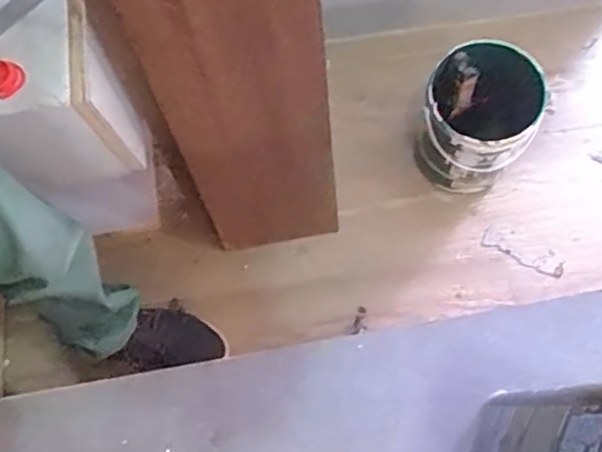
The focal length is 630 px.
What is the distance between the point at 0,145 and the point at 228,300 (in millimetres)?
510

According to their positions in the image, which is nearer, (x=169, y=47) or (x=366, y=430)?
(x=366, y=430)

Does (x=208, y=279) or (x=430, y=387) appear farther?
(x=208, y=279)

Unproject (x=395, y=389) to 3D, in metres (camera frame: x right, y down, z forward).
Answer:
(0.064, 0.111, 0.429)

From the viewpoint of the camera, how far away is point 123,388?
448 mm

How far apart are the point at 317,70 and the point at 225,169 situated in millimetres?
222

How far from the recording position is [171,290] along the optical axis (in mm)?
1142

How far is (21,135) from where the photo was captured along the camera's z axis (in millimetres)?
726

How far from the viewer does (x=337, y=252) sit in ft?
3.80

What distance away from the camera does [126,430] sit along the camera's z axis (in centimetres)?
43.7

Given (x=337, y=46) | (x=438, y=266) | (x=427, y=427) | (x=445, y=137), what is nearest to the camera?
(x=427, y=427)

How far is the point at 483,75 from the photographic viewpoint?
104.6 centimetres

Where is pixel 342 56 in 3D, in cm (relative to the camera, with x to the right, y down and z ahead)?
(8.6, -35.4, 132.8)

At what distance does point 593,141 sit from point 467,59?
1.108ft

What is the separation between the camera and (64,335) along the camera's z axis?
97.1 centimetres

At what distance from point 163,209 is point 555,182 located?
29.69 inches

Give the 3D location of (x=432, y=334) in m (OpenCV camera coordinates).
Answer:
(0.090, 0.074, 0.435)

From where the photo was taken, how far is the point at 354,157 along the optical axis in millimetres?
1281

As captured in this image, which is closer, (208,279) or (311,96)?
(311,96)

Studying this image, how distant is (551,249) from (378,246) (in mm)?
315

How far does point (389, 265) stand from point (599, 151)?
46.5cm

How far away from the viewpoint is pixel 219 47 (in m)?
0.66

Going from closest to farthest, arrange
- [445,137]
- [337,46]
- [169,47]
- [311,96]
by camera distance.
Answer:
[169,47] → [311,96] → [445,137] → [337,46]
